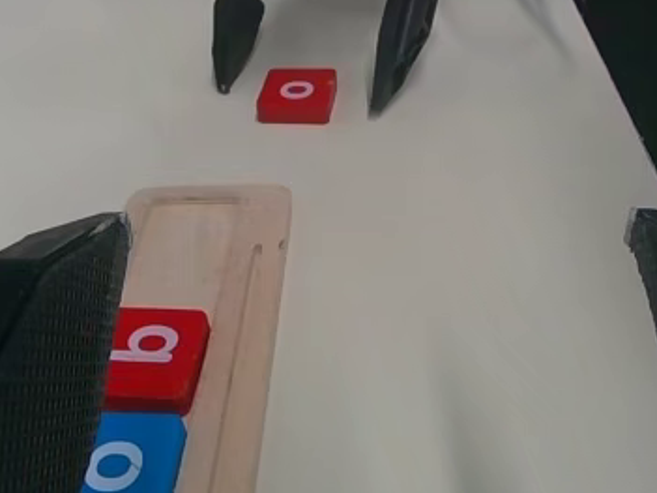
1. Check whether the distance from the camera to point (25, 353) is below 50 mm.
No.
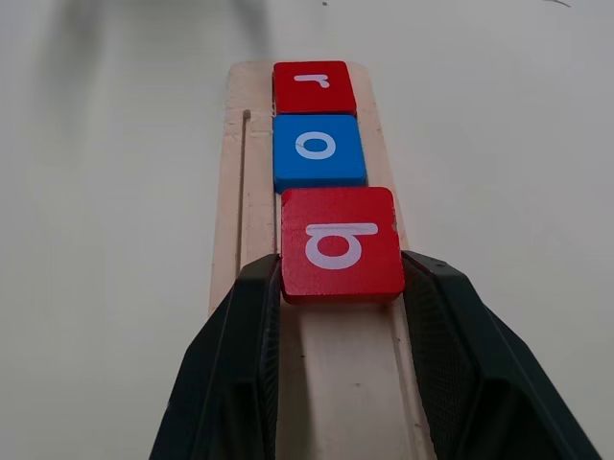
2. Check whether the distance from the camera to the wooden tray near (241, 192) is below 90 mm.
No.
